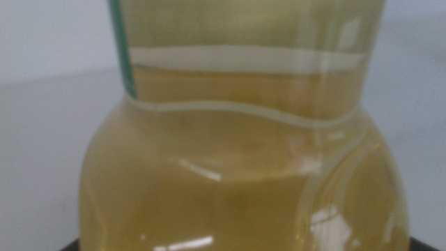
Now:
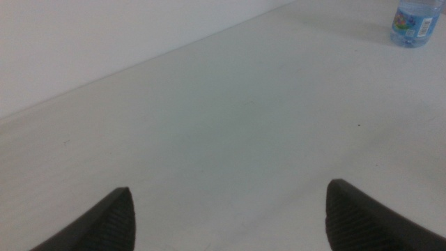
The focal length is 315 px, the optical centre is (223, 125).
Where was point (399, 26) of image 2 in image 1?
out of view
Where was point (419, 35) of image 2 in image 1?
out of view
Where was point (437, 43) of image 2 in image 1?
out of view
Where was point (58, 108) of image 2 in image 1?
out of view
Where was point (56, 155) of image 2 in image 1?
out of view
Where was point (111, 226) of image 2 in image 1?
on the gripper
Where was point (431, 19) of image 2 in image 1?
out of view
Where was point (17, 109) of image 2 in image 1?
out of view
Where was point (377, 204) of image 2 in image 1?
on the gripper
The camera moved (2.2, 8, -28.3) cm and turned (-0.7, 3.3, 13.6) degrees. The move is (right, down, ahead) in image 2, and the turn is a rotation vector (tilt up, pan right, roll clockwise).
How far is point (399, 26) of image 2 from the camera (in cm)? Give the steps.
Same point in image 1: out of view, so can't triangulate
Estimated depth: about 54.3 cm
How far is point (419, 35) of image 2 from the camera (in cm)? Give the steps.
Same point in image 1: out of view, so can't triangulate
Estimated depth: about 52.3 cm
